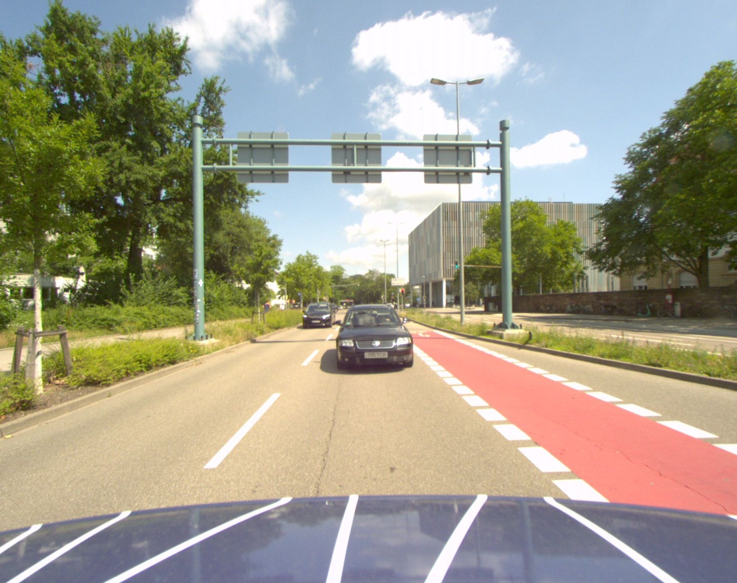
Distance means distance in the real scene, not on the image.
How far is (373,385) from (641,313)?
33.3 meters

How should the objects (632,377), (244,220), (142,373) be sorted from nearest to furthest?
(632,377) < (142,373) < (244,220)

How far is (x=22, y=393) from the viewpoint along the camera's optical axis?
17.0 feet

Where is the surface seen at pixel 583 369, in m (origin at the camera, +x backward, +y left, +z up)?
(-8.35, -4.63, -1.71)

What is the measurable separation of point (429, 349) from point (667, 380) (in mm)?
6431

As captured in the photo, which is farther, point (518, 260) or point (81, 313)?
point (518, 260)

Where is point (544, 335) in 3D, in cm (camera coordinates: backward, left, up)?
(-1188, -540, -139)

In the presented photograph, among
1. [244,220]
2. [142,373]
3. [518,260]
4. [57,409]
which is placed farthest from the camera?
[518,260]

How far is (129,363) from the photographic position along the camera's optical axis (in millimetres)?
7909

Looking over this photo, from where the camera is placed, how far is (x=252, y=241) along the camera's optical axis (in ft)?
128

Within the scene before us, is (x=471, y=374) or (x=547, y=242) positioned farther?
(x=547, y=242)

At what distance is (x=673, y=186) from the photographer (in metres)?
25.6

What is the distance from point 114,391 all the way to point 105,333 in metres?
11.7

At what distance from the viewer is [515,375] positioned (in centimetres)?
800

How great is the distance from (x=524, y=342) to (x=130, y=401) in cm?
1034

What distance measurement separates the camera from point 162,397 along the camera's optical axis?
693 cm

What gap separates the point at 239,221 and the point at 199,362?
28642 millimetres

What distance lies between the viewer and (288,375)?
8824 millimetres

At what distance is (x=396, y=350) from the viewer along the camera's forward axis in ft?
27.1

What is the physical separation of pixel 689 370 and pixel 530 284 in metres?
47.8

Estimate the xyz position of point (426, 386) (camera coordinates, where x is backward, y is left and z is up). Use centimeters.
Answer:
(-725, -108, -182)

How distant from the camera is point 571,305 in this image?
41.8 meters

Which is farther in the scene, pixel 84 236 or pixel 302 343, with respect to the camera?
pixel 302 343
